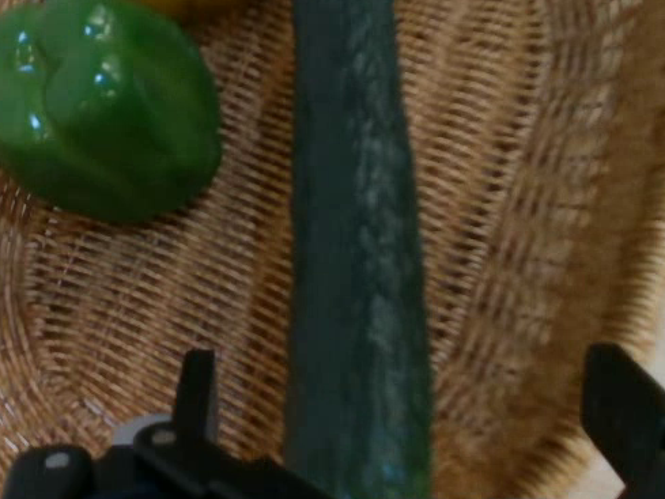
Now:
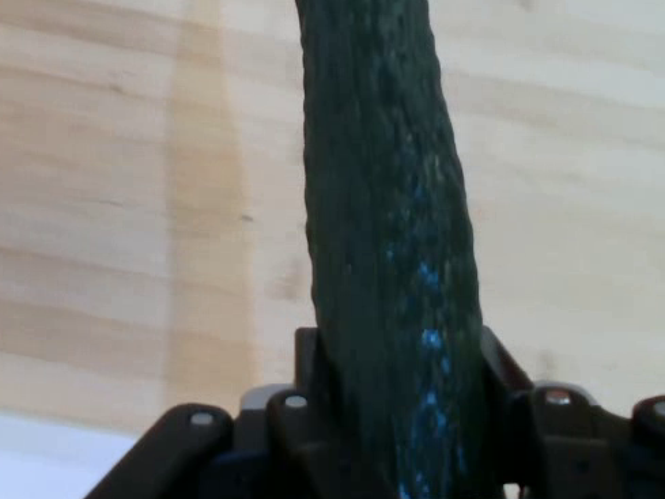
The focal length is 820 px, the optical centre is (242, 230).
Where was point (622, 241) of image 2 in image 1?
out of view
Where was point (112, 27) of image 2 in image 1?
out of view
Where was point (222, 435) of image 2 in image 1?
on the gripper
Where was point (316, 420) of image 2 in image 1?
on the gripper
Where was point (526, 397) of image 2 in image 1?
on the gripper
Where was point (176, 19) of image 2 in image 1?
out of view
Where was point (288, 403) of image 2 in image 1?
on the gripper
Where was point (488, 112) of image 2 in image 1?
out of view
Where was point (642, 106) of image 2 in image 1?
out of view
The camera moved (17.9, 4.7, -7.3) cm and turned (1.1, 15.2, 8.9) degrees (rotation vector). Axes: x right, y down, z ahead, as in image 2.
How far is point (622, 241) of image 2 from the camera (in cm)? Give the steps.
In image 1: out of view, so can't triangulate
Estimated depth: about 40.9 cm
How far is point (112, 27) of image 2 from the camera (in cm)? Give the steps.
In image 1: out of view, so can't triangulate
Estimated depth: about 43.5 cm
